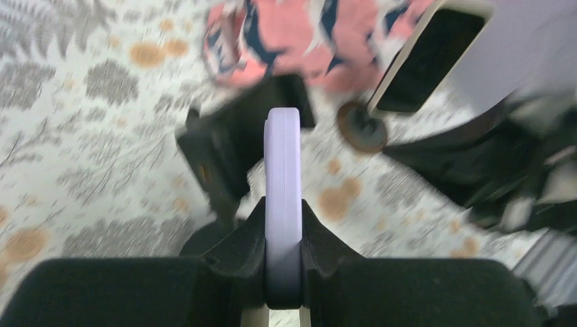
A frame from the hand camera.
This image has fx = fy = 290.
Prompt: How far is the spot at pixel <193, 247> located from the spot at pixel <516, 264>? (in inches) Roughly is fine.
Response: 20 in

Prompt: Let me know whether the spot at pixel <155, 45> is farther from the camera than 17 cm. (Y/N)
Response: Y

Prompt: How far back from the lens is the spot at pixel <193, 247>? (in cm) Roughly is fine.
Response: 31 cm

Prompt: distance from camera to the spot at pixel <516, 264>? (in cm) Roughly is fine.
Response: 48 cm

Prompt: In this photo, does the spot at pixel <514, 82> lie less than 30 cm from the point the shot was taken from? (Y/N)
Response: N

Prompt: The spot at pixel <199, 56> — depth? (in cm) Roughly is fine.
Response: 41 cm

